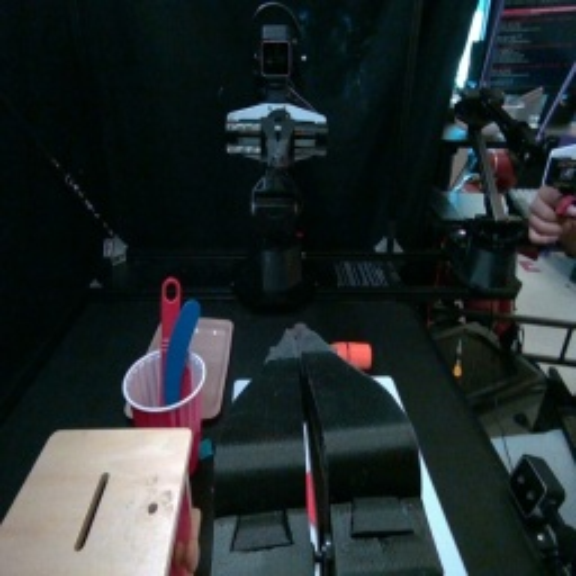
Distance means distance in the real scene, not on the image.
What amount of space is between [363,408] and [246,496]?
0.101 feet

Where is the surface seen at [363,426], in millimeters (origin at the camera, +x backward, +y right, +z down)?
(-77, 16, 22)

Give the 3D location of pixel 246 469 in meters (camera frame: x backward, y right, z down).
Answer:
(-0.071, -0.009, 0.027)

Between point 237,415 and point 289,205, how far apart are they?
21.92 inches

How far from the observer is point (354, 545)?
0.07 meters

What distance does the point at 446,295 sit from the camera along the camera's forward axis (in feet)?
2.41

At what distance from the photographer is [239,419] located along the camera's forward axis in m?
0.08

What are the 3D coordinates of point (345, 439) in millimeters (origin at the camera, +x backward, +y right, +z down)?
(-75, 12, 23)

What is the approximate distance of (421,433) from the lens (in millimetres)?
74

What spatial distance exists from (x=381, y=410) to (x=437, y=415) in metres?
0.48

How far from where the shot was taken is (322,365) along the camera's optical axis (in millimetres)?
106

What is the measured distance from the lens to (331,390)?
3.64 inches

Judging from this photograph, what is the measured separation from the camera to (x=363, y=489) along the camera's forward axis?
0.07 meters

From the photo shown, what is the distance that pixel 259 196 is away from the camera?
624 millimetres

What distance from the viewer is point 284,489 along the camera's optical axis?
7.1 cm

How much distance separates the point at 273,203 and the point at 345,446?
0.57m

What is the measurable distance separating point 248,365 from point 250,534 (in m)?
0.51
